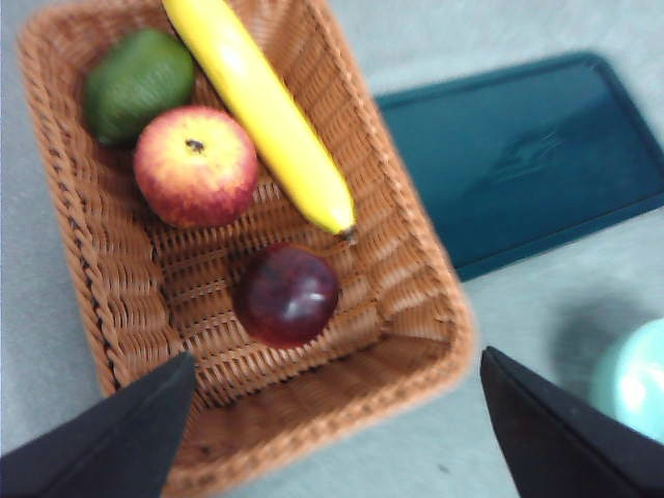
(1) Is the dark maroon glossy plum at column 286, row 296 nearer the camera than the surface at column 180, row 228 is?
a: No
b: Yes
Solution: b
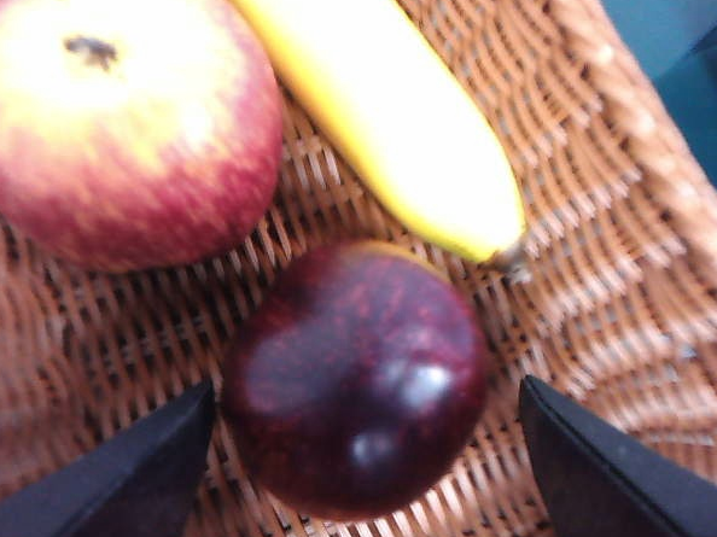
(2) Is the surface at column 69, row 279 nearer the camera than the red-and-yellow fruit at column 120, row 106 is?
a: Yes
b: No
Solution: b
